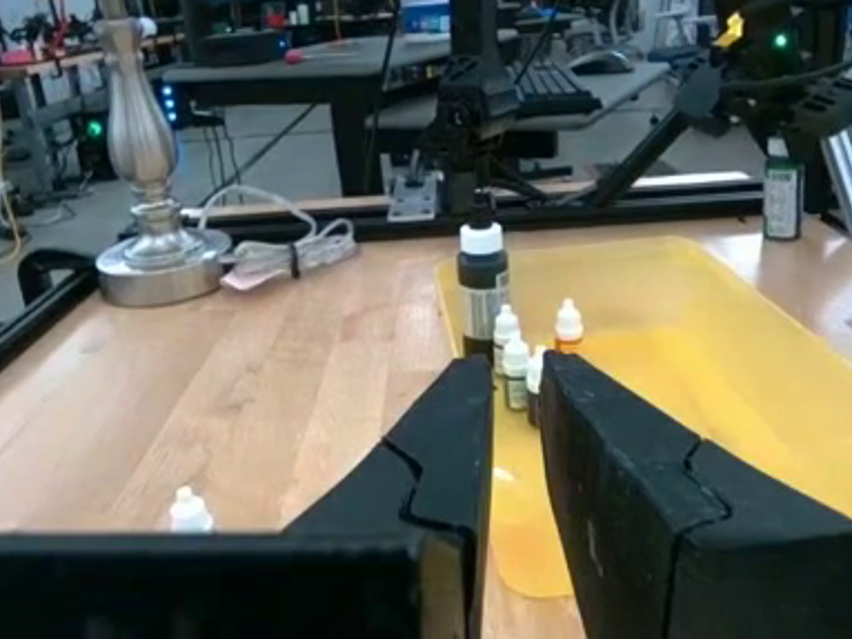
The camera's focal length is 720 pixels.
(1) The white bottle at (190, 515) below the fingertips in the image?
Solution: yes
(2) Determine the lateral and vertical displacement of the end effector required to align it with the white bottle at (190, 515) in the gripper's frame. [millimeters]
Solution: 126 mm left, 175 mm down
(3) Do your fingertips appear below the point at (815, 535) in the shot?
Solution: no
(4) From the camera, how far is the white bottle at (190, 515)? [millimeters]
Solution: 331 mm
